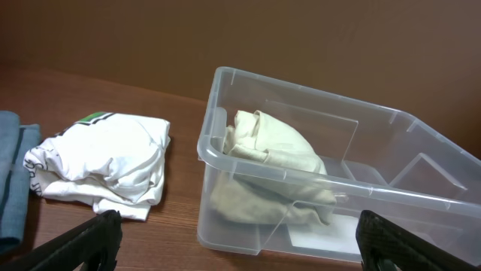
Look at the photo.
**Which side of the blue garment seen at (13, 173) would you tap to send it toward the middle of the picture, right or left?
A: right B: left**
B: left

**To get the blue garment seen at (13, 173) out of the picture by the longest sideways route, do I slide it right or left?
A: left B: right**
B: right

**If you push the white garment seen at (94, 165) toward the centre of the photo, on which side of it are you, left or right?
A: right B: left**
B: left

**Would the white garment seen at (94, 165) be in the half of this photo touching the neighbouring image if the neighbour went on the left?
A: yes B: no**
A: yes

